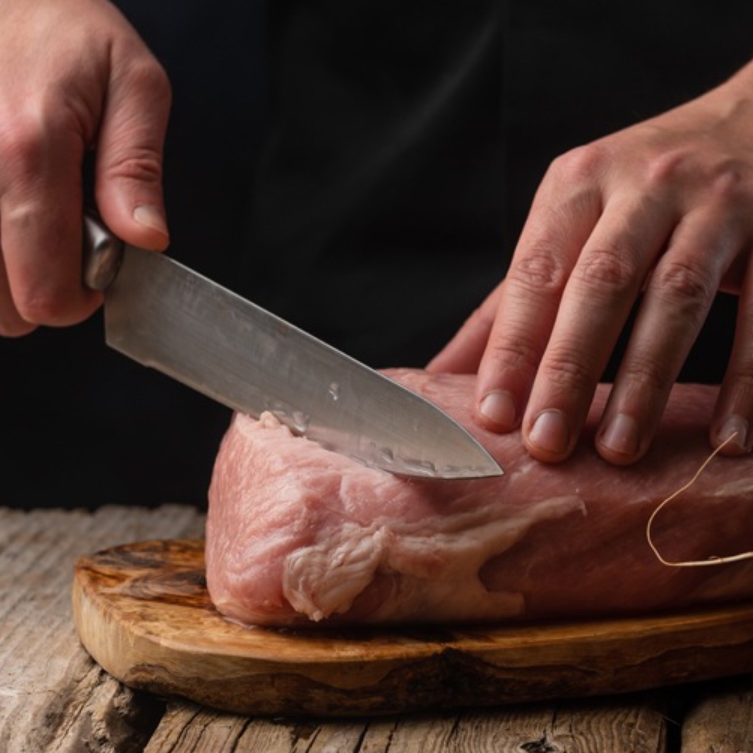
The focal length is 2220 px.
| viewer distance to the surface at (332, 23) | 1186 millimeters |
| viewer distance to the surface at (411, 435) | 875 millimeters |
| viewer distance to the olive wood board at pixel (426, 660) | 833 millimeters |
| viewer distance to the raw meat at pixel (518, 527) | 866 millimeters |
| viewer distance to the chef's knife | 908 millimeters |
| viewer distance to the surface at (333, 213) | 1187 millimeters |
